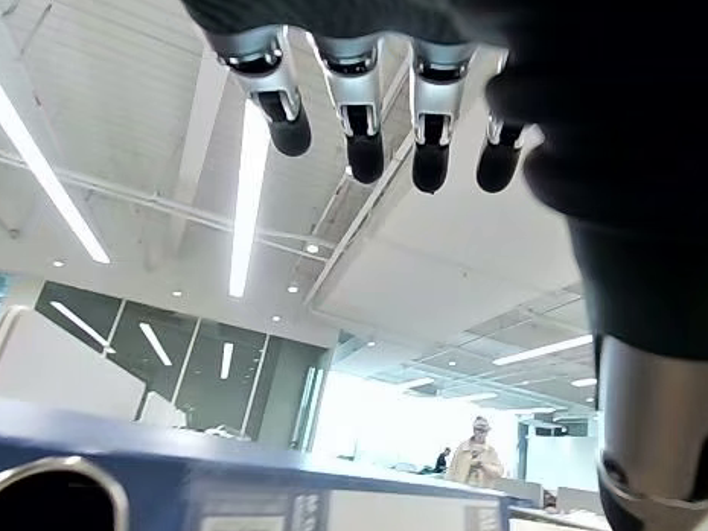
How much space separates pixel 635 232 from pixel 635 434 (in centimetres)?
3.0

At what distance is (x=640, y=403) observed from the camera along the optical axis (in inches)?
2.34

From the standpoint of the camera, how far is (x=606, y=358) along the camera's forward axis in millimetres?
63

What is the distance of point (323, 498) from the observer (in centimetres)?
15.6

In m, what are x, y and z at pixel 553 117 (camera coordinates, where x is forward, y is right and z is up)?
(0.054, 0.023, 0.017)

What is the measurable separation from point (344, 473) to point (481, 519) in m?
0.083

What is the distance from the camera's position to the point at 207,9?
0.078 meters

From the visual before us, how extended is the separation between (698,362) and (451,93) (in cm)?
9.8

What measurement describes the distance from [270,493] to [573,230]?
128 mm

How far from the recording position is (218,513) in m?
0.137

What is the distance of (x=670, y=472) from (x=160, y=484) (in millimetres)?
121

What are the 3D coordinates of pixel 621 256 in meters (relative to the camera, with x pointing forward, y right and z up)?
(0.055, 0.032, 0.001)

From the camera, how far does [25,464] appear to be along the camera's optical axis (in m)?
0.108

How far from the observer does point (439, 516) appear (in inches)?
7.32

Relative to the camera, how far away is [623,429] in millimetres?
64

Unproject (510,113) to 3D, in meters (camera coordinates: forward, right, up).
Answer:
(0.059, 0.019, 0.019)

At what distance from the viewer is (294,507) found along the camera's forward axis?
0.493 ft

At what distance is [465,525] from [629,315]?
174 millimetres
